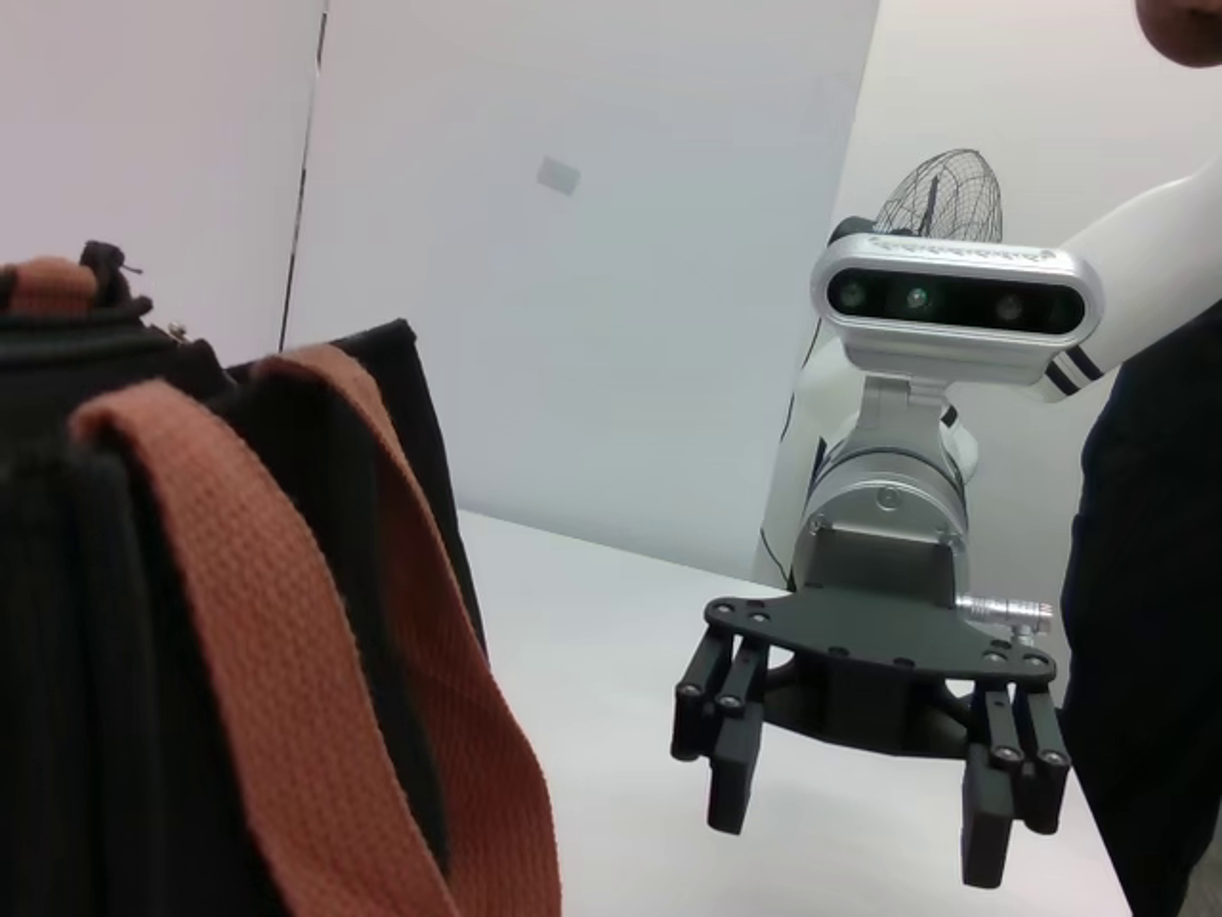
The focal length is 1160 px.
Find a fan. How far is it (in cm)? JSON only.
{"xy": [948, 199], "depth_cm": 206.9}
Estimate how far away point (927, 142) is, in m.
2.056
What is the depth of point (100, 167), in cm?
68.7
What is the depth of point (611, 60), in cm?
83.3
